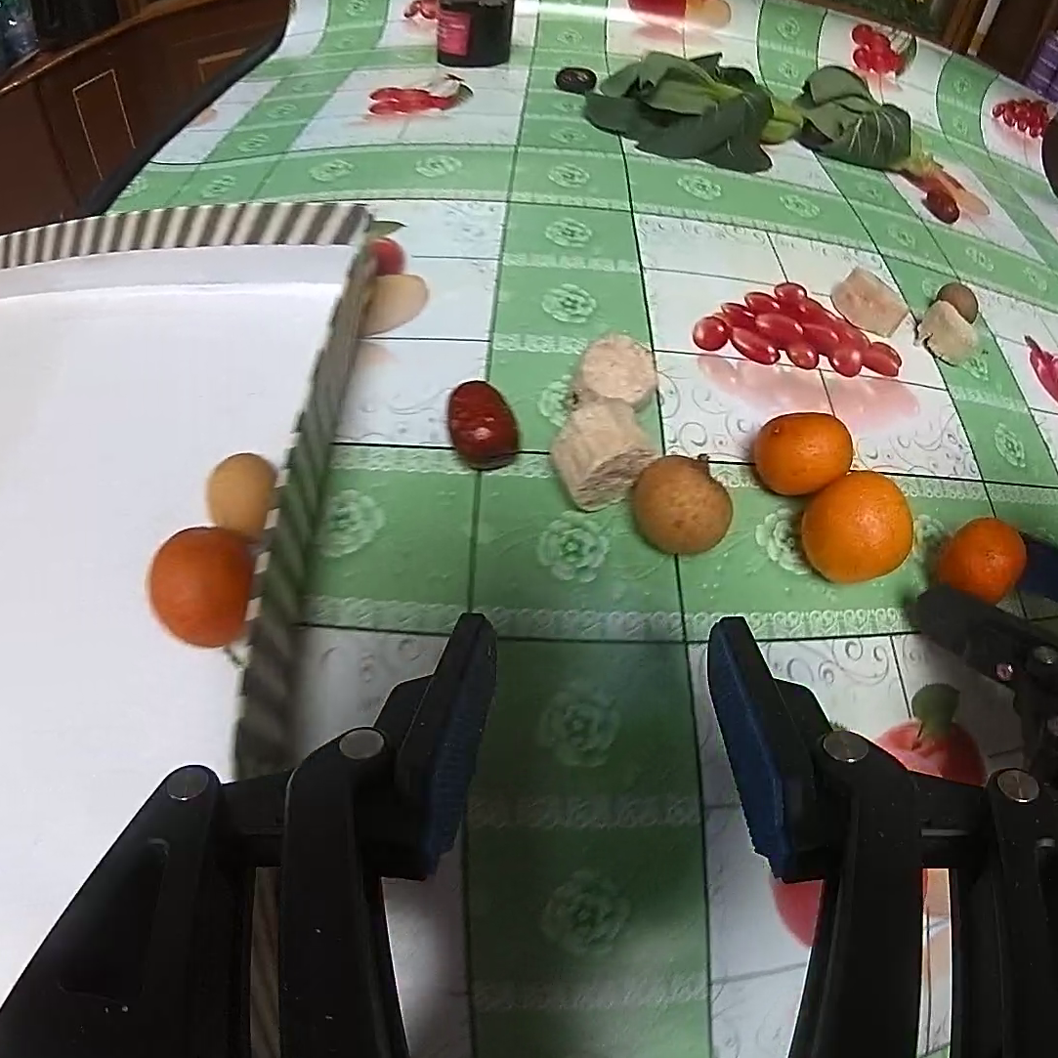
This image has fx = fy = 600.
Picture-wise, does getting the red date to the dark jar require moving it down or up?
Up.
How far should the brown round fruit at (x=682, y=504) move left/right, up/down and forward/back, in the camera's frame, to reach where the tan round fruit at (x=240, y=492) is?
11.7 cm left / 0.3 cm up / 1.8 cm back.
To place the red date at the brown round fruit at (x=682, y=504), which direction across the image would it travel, left or right?
Right.
With the dark jar as the destination, does the brown round fruit at (x=682, y=504) travel closer to the camera or farther from the camera?
Farther.
Which side of the image would the brown round fruit at (x=682, y=504) move toward on its way to the dark jar, the left or the right?
Left.
